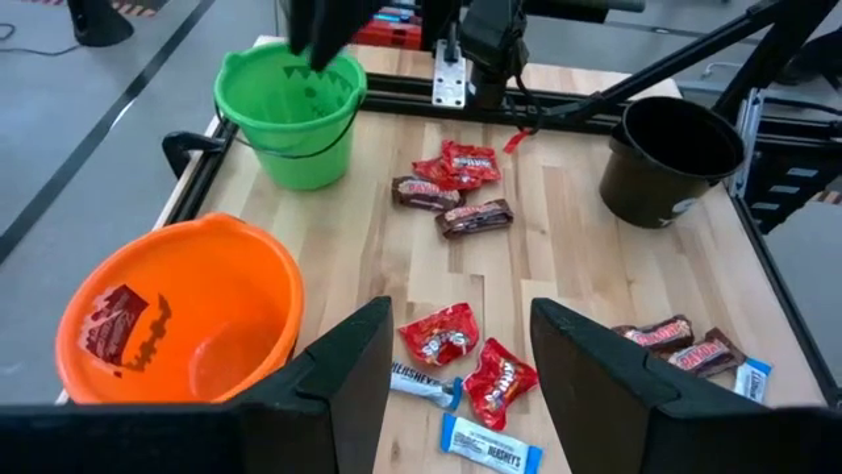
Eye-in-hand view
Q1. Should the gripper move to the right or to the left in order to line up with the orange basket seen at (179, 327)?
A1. left

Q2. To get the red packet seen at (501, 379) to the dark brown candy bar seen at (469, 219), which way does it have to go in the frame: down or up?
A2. up

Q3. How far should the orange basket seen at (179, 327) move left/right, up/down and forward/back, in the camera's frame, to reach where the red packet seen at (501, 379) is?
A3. right 30.7 cm, then down 5.4 cm, then forward 1.5 cm

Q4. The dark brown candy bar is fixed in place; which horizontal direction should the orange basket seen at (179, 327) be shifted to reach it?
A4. right

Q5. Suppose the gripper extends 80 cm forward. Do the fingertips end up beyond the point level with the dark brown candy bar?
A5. yes

